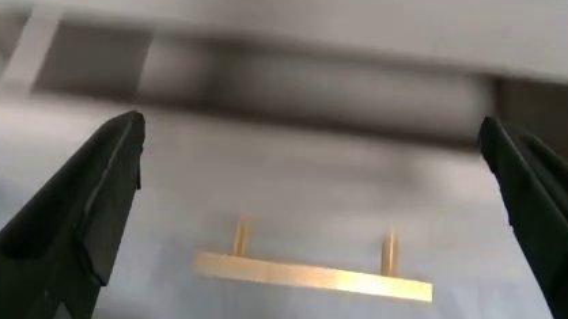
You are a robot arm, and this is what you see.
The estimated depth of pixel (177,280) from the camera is 72 centimeters.
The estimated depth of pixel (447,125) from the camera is 41 centimeters.
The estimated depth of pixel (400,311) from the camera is 71 centimeters.
